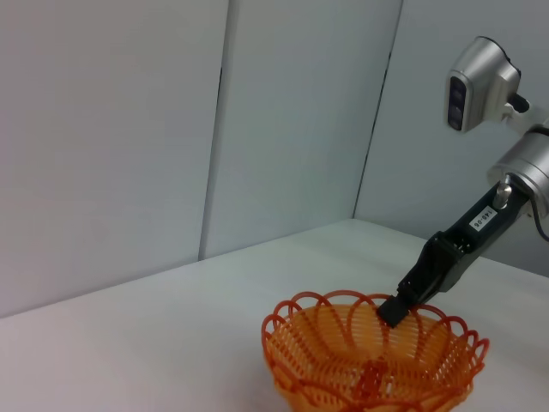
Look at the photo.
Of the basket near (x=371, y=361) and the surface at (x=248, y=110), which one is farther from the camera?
surface at (x=248, y=110)
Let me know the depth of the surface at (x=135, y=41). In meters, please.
0.448
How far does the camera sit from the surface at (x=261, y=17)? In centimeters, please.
57.2
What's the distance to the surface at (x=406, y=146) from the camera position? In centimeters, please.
89.2
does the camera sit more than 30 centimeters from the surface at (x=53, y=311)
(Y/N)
Y
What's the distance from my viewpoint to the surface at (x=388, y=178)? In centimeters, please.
91.7
